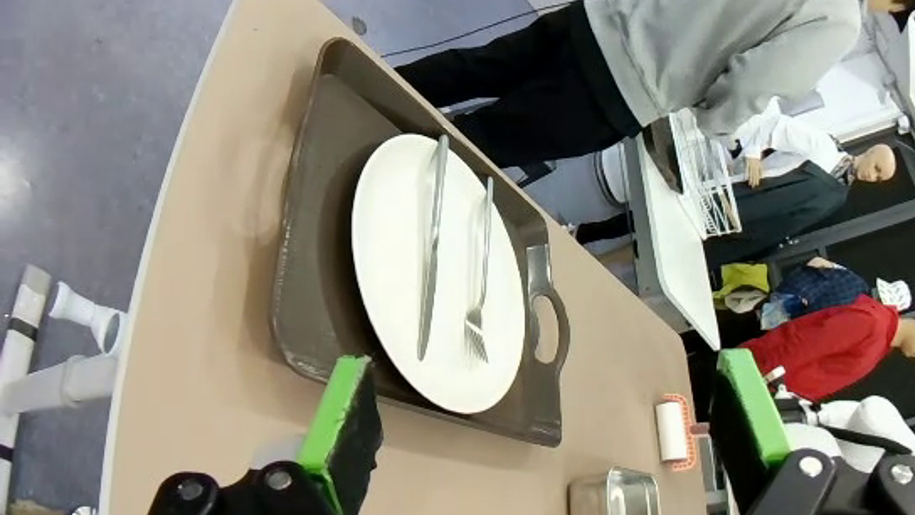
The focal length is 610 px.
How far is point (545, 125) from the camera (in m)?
1.347
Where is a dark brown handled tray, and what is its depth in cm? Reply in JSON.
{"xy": [357, 106], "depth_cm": 52.3}
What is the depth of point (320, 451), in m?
0.104
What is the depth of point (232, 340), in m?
0.339
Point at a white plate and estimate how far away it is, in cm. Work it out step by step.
Position in the image: (394, 194)
Edge pixels: (400, 137), (475, 411)
Apparent size = √((475 - 400)² + (411 - 137)²) = 284 px
True size ≈ 25.0 cm
Distance from the camera = focal length · true size / apparent size = 610 · 25.0 / 284 = 53.7 cm
